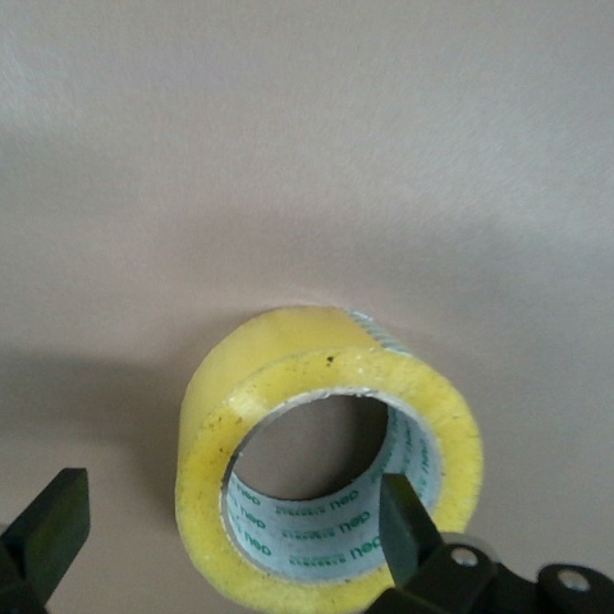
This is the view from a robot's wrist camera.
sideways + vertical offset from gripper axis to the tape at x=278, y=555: Right by 0.6 inches; down by 1.1 inches.
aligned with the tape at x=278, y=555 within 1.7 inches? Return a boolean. True
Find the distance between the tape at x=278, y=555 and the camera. ~7.0 inches.
